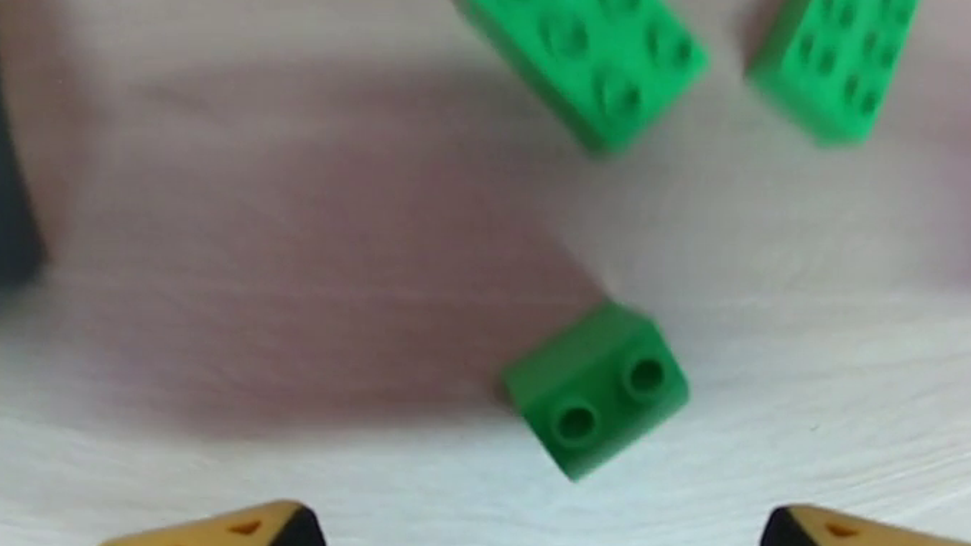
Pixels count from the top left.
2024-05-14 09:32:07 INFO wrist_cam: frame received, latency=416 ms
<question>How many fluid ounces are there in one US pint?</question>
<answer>There are 16 US fluid ounces in one US pint.</answer>
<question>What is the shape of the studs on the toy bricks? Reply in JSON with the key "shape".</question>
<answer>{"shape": "round"}</answer>
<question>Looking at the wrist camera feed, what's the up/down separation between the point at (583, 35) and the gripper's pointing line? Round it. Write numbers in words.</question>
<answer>Up: seven centimetres</answer>
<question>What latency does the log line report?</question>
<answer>416 ms</answer>
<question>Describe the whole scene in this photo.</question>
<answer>Three green toy building bricks lie on a pale surface with a broad, soft shadow across it. Two of them are cut off by the top edge, and part of a dark object shows at the left edge. The tips of two gripper fingers are visible at the bottom.</answer>
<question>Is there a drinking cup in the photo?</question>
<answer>No, there is no drinking cup in the photo.</answer>
